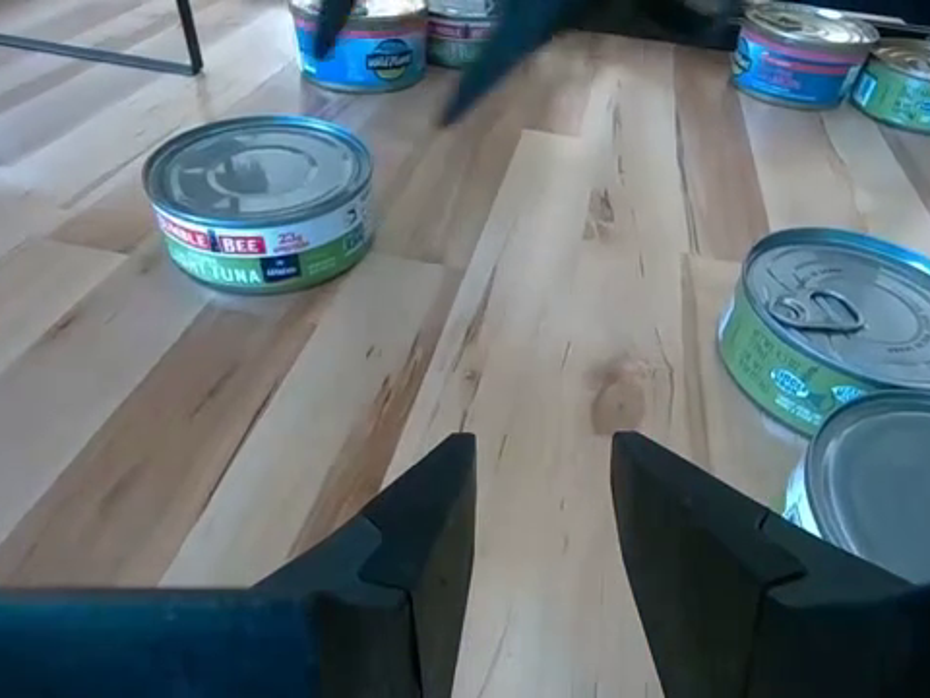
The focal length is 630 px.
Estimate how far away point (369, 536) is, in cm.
6.8
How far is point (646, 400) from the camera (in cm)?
21.3
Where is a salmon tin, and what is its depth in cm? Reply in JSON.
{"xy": [803, 47], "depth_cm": 39.8}
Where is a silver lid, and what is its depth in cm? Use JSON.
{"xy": [260, 171], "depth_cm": 23.6}
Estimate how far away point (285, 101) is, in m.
0.365
